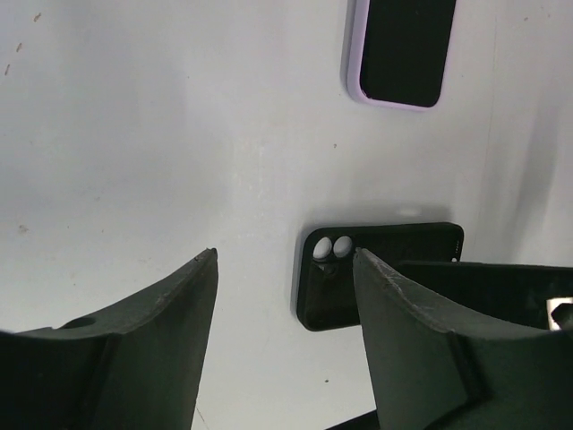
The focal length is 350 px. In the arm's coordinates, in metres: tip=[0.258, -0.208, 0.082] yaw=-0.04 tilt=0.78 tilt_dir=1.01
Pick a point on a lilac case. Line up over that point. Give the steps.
Lilac case: at (351, 87)
Where the gripper would land: (232, 219)
Gap right in the image ≈ 0.080 m
Gap up in the image ≈ 0.078 m
Image right, in the arm's axes = (cos(yaw), sin(yaw)) = (cos(-0.04), sin(-0.04)) = (0.999, -0.040)
Image up, in the arm's axes = (-sin(yaw), cos(yaw)) = (0.040, 0.999)
Move = gap right × image right + gap up × image up = 0.080 × (0.999, -0.040) + 0.078 × (0.040, 0.999) = (0.083, 0.075) m
New position = tip + move = (0.258, -0.208) + (0.083, 0.075) = (0.341, -0.133) m
Distance to move = √(0.083² + 0.075²) = 0.112 m
Already lined up (within 0.02 m)? 0.112 ≥ 0.02, so no
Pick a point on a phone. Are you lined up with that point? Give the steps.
Phone: at (400, 36)
Where the gripper would land: (232, 219)
Gap right in the image ≈ 0.111 m
Gap up in the image ≈ 0.110 m
Image right, in the arm's axes = (cos(yaw), sin(yaw)) = (cos(-0.04), sin(-0.04)) = (0.999, -0.040)
Image up, in the arm's axes = (-sin(yaw), cos(yaw)) = (0.040, 0.999)
Move = gap right × image right + gap up × image up = 0.111 × (0.999, -0.040) + 0.110 × (0.040, 0.999) = (0.115, 0.105) m
New position = tip + move = (0.258, -0.208) + (0.115, 0.105) = (0.373, -0.103) m
Distance to move = √(0.115² + 0.105²) = 0.156 m
Lined up (within 0.02 m)? 0.156 ≥ 0.02, so no
